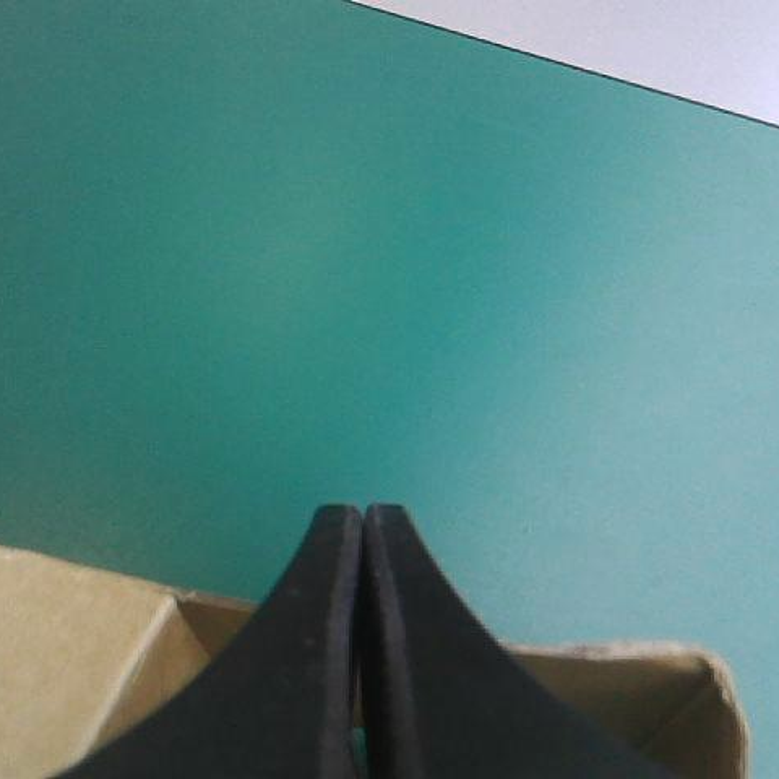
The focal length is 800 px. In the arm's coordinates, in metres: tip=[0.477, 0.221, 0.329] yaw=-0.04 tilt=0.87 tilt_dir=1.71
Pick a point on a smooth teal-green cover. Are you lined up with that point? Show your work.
Smooth teal-green cover: pixel (197, 271)
Where the gripper would land if lowered vertically: (465, 705)
Offset right in the picture ≈ -0.136 m
Offset up in the picture ≈ 0.219 m
Picture right, in the arm's axes = (cos(yaw), sin(yaw)) = (cos(-0.04), sin(-0.04)) = (0.999, -0.040)
Picture up, in the arm's axes = (-sin(yaw), cos(yaw)) = (0.040, 0.999)
Move = offset right × picture right + offset up × picture up = -0.136 × (0.999, -0.040) + 0.219 × (0.040, 0.999) = (-0.127, 0.224) m
Goal = tip + move = (0.477, 0.221) + (-0.127, 0.224) = (0.350, 0.445) m
Length of the move = √((-0.127)² + 0.224²) = 0.257 m
Lined up (within 0.02 m)? 0.257 ≥ 0.02, so no
